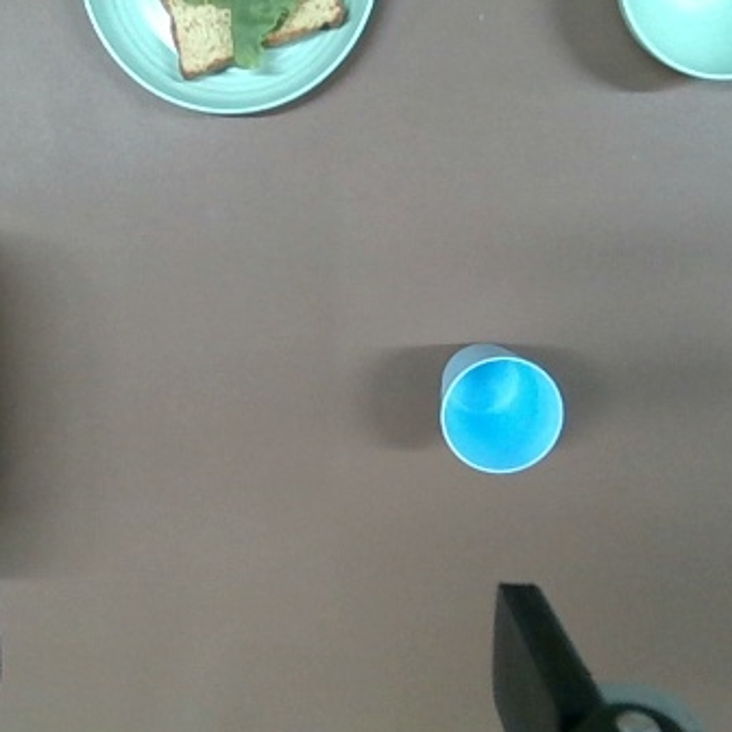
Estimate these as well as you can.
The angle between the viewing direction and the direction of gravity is 15 degrees.
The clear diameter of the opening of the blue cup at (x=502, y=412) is 69 mm.
